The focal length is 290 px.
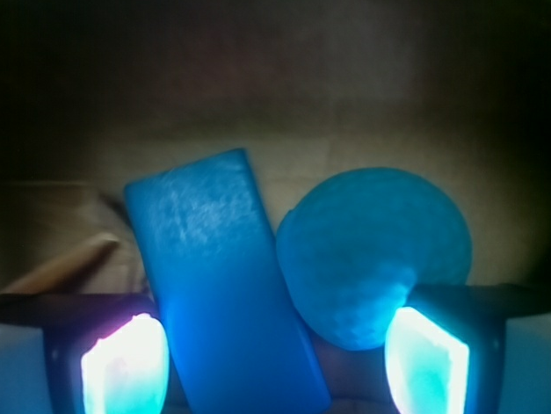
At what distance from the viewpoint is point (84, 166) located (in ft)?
0.236

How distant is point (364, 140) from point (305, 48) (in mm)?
28

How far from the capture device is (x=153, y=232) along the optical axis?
0.238ft

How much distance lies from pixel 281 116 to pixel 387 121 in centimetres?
2.9

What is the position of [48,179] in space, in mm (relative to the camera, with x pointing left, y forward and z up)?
(60, 71, 7)

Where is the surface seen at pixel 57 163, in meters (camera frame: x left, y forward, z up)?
(0.057, 0.071, 0.012)

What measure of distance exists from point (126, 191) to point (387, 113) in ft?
0.238

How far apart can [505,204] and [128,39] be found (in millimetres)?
110

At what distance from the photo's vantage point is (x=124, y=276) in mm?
74

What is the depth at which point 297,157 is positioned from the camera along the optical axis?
80 millimetres

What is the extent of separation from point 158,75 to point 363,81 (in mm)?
52

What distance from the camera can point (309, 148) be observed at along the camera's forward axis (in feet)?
0.262

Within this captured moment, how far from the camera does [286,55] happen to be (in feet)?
0.232

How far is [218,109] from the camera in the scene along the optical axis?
0.074 meters

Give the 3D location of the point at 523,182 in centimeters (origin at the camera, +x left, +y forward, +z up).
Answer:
(-7.3, 8.2, 0.7)

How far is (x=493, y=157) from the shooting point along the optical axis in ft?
0.270

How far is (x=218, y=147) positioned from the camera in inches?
3.04

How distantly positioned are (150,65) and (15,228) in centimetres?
5.6
